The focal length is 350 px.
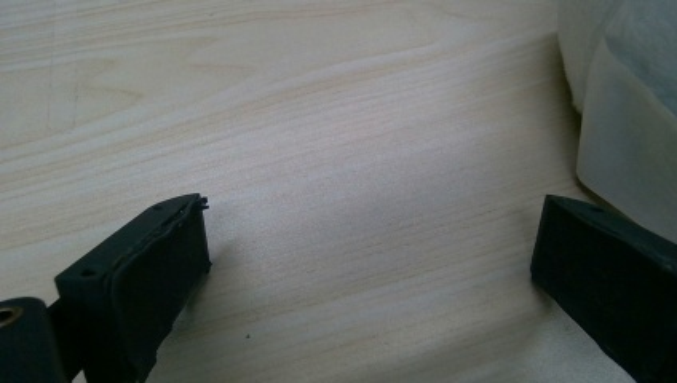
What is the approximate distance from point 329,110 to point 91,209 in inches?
3.36

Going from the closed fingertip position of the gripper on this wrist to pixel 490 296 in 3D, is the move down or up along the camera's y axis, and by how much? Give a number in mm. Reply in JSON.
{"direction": "down", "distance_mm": 24}

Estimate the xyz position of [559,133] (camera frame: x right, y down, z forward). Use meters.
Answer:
(0.079, -0.021, 0.124)

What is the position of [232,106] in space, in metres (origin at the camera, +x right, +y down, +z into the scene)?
(-0.039, -0.031, 0.126)

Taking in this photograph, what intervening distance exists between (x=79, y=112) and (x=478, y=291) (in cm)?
14.9

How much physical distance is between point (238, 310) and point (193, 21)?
4.71 inches

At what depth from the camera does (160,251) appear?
0.070 m

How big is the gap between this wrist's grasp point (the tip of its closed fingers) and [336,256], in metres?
0.017

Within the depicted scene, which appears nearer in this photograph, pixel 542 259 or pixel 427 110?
pixel 542 259

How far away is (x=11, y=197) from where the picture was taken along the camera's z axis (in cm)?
11.2

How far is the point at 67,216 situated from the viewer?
11.0 centimetres

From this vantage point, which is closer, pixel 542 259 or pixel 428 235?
pixel 542 259

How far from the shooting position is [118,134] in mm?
121

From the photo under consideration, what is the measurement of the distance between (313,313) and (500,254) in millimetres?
60

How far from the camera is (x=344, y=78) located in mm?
132

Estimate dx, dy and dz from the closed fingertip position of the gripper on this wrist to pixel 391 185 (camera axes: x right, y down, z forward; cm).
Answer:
(0.8, -0.9, 0.2)

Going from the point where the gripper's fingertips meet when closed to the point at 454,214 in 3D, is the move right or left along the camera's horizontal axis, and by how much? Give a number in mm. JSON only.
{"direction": "right", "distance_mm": 28}

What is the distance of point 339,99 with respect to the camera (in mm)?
128

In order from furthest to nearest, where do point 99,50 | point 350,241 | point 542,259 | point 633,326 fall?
point 99,50 → point 350,241 → point 542,259 → point 633,326

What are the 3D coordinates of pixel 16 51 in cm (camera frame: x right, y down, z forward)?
(-12.8, -5.6, 13.7)

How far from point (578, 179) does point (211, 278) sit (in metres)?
0.124

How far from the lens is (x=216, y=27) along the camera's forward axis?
14.3cm

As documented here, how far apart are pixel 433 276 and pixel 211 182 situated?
77mm

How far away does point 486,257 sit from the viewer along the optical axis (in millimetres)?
107

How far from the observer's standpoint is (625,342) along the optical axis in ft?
0.223

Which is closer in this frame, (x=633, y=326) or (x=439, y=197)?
(x=633, y=326)

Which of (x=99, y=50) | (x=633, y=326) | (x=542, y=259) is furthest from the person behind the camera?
(x=99, y=50)
